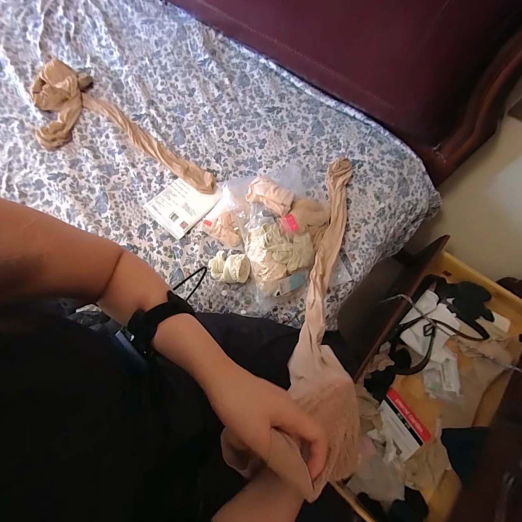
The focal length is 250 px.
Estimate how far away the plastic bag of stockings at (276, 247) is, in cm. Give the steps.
Edge pixels: (233, 180), (272, 307)
Real span ≈ 30.1 cm
Span in pixels = √((272 - 233)² + (307 - 180)²) = 133 px
Depth = focal length · real span / span in pixels = 250 · 30.1 / 133 = 56.6 cm
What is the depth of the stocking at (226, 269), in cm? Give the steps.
Edge pixels: (207, 267), (250, 267)
Real span ≈ 9.5 cm
Span in pixels = 250 - 207 = 43 px
Depth = focal length · real span / span in pixels = 250 · 9.5 / 43 = 55.2 cm
